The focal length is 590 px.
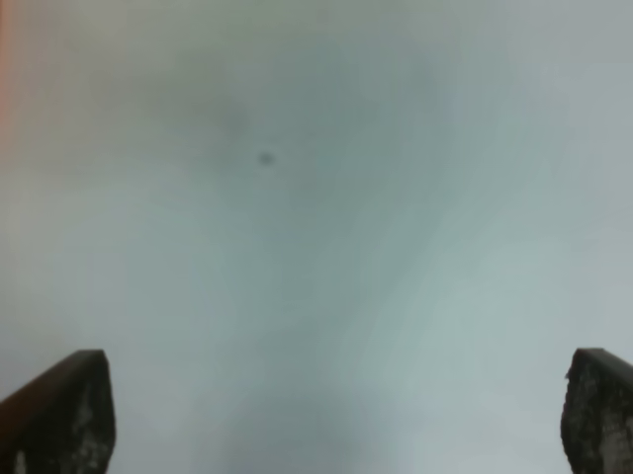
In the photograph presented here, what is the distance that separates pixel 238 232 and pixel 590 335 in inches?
8.13

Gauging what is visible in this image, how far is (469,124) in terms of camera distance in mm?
329

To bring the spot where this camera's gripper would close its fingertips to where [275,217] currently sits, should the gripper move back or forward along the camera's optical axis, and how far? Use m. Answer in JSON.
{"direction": "forward", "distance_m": 0.213}

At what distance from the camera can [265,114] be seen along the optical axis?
1.076 feet

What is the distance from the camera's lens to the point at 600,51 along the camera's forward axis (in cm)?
32.5

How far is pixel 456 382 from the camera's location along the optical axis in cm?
34.1

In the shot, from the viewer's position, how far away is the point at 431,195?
33.2 centimetres

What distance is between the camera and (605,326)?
1.110 ft

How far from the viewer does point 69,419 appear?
99 millimetres

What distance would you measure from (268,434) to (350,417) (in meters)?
0.05

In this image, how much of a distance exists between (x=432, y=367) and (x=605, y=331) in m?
0.10

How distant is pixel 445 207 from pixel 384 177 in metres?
0.04

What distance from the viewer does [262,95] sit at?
1.073 feet

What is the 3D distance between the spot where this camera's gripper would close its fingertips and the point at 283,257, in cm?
21.7

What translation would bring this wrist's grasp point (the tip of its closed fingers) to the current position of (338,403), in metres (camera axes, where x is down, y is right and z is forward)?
(0.063, 0.009, 0.223)

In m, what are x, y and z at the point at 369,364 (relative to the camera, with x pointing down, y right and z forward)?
(0.071, 0.031, 0.340)

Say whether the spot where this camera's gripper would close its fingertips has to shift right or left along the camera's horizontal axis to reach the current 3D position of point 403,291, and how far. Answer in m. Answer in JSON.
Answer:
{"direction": "right", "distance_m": 0.046}

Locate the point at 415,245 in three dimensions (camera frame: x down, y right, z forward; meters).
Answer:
(0.003, 0.057, 0.335)

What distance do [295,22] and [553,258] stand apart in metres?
0.19

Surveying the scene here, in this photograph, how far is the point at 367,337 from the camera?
0.34 m

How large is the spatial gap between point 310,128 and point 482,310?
14.1cm

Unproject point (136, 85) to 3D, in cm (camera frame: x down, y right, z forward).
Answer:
(-8.5, -9.6, 32.6)
